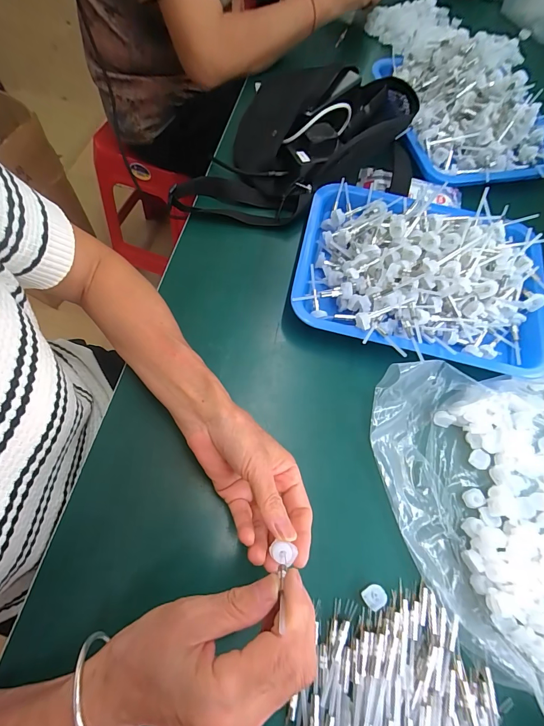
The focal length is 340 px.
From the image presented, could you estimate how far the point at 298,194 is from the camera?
1.531 feet

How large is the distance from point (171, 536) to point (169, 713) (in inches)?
5.60

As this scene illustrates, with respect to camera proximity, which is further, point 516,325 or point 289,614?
point 516,325

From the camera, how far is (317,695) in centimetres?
25.3

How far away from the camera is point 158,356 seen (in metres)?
0.304

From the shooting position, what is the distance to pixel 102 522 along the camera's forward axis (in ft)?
0.907

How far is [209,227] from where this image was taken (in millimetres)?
455

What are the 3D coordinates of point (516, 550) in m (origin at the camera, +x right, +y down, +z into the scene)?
(0.208, 0.168, 0.321)

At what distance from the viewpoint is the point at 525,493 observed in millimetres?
360

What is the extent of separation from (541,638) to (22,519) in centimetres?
42.9

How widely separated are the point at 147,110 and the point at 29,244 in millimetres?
640

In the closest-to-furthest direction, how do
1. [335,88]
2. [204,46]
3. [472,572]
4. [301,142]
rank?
1. [472,572]
2. [301,142]
3. [335,88]
4. [204,46]

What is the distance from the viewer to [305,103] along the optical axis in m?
0.494

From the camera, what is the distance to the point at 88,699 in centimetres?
16.3

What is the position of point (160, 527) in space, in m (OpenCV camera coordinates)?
(-0.105, 0.152, 0.287)

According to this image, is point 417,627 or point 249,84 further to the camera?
point 249,84

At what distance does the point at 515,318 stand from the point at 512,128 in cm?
30.4

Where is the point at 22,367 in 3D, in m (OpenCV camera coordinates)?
(-0.187, 0.005, 0.226)

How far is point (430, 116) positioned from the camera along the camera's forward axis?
56.0 centimetres

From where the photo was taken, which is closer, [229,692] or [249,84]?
[229,692]

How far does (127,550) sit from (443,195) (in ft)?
1.910

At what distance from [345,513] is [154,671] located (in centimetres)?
21.2

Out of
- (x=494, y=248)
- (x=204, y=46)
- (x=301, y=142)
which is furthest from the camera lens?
(x=204, y=46)
